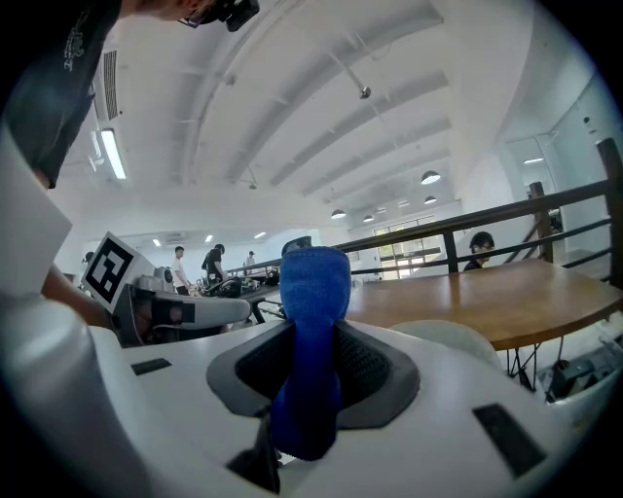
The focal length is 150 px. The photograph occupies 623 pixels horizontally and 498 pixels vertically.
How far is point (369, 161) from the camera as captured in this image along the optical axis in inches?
152.99

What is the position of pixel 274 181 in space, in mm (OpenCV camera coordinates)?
(-1261, -2212, 4524)

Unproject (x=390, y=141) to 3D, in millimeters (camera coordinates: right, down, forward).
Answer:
(2154, -2958, 3268)

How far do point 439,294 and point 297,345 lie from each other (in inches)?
24.05

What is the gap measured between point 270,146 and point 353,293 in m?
3.678

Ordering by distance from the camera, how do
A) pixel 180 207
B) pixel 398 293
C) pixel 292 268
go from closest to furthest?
1. pixel 292 268
2. pixel 398 293
3. pixel 180 207

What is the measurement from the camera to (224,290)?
1.111m

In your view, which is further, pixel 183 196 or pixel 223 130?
pixel 183 196

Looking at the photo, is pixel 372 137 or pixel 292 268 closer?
pixel 292 268

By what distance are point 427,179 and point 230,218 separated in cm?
522.2

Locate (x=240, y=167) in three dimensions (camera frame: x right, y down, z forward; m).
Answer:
(-1.821, -2.066, 3.280)

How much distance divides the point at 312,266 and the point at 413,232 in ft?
2.904

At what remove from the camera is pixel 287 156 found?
3.520m

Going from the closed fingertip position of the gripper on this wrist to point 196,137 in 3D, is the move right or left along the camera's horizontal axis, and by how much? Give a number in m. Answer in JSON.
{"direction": "left", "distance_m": 1.968}

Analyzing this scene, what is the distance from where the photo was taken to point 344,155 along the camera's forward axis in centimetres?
380.3

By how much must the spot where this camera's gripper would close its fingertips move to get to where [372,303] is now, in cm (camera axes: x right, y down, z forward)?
(25.0, 17.1, 45.1)

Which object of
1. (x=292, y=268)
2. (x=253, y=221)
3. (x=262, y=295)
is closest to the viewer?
(x=292, y=268)

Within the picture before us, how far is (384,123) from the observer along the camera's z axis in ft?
8.484

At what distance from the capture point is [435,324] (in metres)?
0.220

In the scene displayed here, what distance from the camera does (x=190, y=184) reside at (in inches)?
114.99

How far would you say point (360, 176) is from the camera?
4798 mm

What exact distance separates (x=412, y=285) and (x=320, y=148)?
380.3cm

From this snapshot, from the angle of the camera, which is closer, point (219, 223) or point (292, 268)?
point (292, 268)

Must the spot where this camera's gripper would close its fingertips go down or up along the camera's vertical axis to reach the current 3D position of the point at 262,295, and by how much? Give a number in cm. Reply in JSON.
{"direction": "down", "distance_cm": 32.8}

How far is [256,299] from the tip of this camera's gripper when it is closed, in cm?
108.2

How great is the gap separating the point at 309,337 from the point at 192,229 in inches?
167.15

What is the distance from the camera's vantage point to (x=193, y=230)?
309.2 centimetres
